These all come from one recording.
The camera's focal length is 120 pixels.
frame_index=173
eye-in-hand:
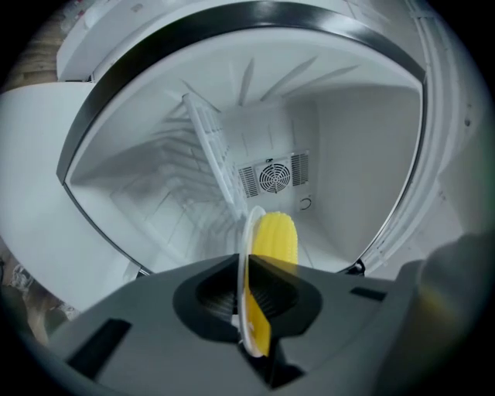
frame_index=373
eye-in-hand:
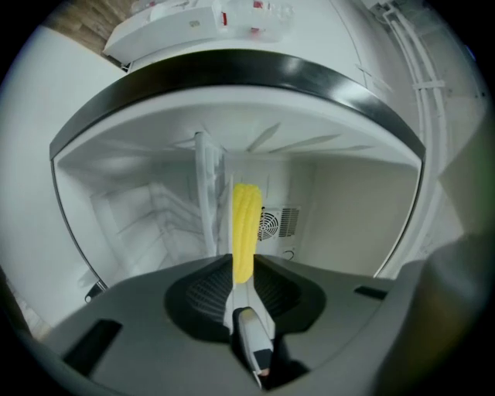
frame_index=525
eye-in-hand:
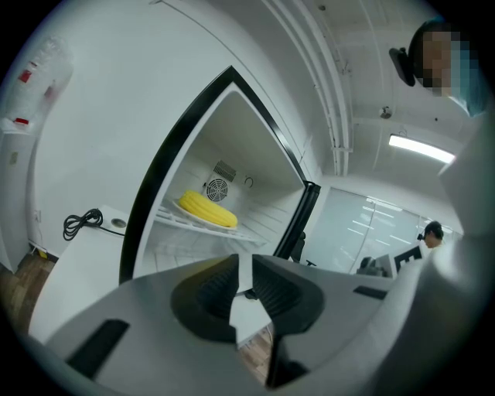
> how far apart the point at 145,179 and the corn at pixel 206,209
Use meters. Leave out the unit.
0.159
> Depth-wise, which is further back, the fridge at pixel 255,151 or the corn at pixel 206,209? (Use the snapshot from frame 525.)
fridge
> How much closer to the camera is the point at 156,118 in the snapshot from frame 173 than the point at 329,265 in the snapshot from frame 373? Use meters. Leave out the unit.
0.132
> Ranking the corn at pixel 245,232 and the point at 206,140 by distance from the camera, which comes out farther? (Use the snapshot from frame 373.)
corn at pixel 245,232
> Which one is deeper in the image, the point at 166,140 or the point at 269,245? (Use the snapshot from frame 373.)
point at 269,245
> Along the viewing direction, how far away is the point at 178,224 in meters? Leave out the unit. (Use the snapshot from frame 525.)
0.185
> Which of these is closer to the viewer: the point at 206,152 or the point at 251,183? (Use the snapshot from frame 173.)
point at 206,152
